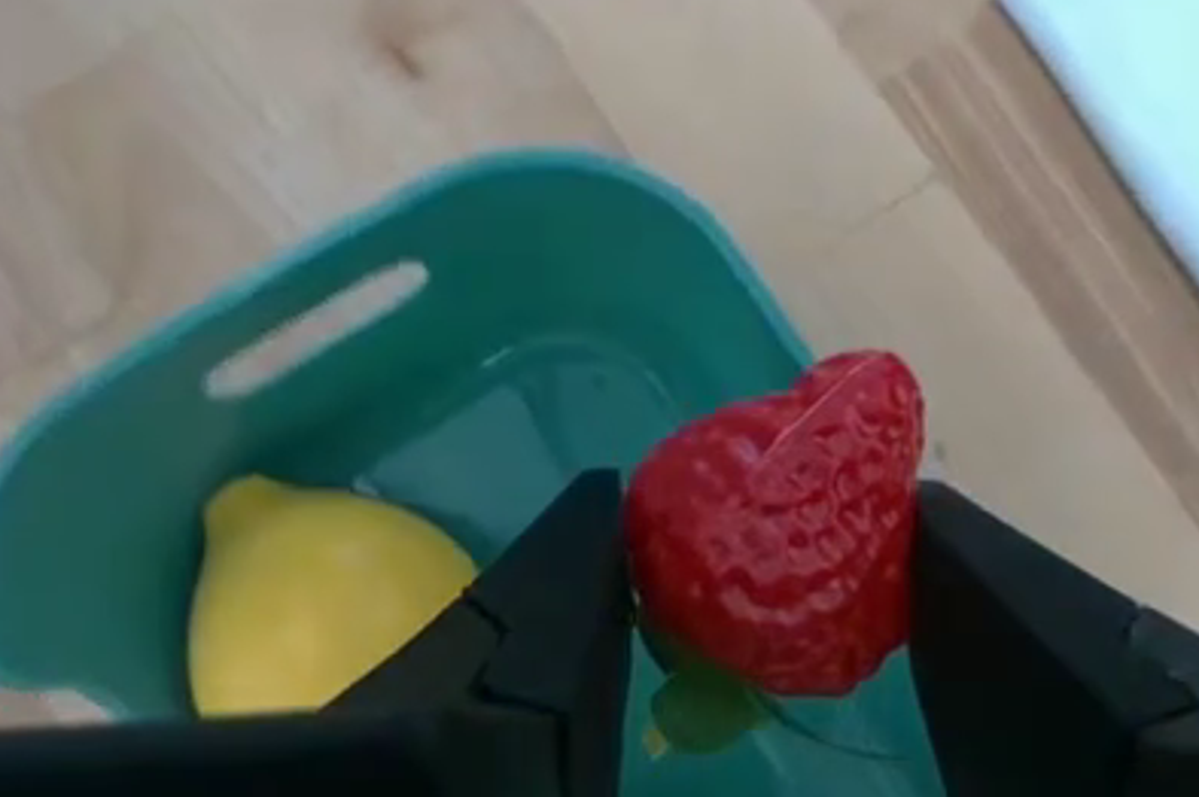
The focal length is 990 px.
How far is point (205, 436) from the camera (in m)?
0.140
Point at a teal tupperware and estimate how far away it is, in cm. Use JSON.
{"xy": [80, 442], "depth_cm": 12.1}
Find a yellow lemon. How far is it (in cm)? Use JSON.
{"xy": [321, 600], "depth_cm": 13.4}
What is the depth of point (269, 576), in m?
0.136
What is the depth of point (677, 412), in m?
0.173
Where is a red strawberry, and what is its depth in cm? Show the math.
Position in the image: (780, 515)
Edges: (756, 687), (781, 393)
Size in pixels = sqrt((781 - 756)^2 + (687 - 393)^2) = 295 px
True size: about 2.8 cm
Depth = focal length * true size / size in pixels = 990 * 2.8 / 295 = 9.4 cm
